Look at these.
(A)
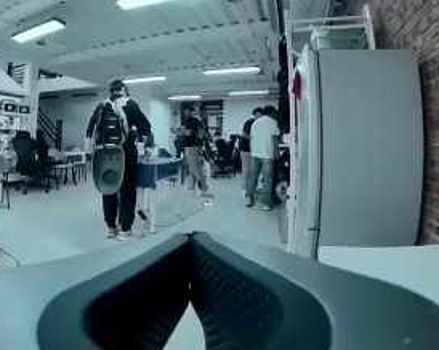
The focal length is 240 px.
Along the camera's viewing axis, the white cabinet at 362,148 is 1.00 meters out.
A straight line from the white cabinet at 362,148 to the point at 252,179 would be 2.74 meters long.
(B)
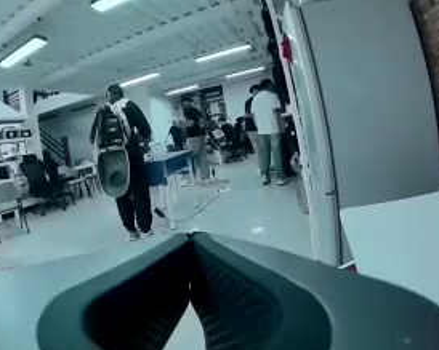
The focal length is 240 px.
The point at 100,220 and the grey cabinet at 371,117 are 3.45 meters apart.
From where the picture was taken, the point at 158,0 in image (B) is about 2.61 meters away.
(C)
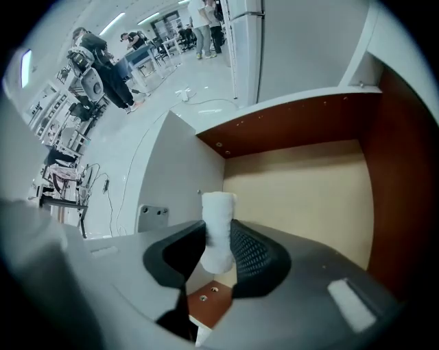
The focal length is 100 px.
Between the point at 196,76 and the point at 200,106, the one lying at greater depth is the point at 196,76.
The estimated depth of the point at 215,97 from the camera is 0.96 meters.
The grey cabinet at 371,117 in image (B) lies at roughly 0.90 meters from the camera.
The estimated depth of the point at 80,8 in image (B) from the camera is 2.30 meters.
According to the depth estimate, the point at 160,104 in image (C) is 1.13 meters from the camera.
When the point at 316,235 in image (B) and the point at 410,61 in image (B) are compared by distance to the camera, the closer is the point at 410,61 in image (B).
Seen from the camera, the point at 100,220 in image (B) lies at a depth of 3.29 meters.
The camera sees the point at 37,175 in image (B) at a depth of 3.88 meters.
